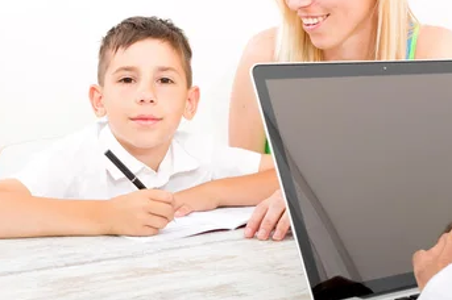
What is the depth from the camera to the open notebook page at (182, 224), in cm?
104.6
